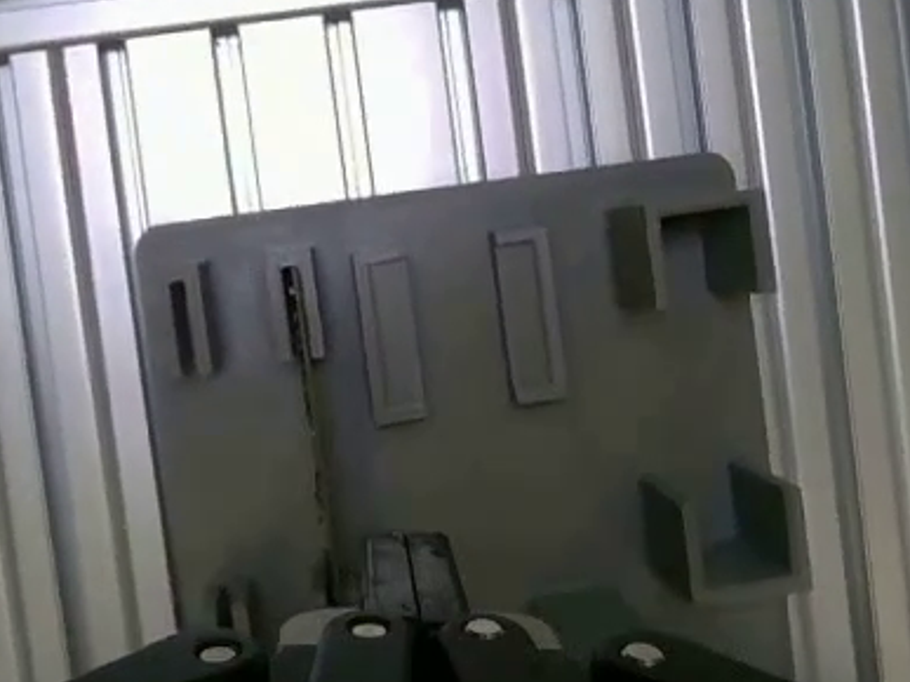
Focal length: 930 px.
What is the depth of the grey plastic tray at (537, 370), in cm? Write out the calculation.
Physical size ≈ 20.9 cm
Opposite edges: (161, 483), (761, 411)
Apparent size = sqrt((761 - 161)^2 + (483 - 411)^2) = 604 px
Distance = focal length * physical size / apparent size = 930 * 20.9 / 604 = 32.2 cm
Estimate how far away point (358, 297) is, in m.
0.309
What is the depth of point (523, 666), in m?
0.099
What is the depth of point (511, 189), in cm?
31.7
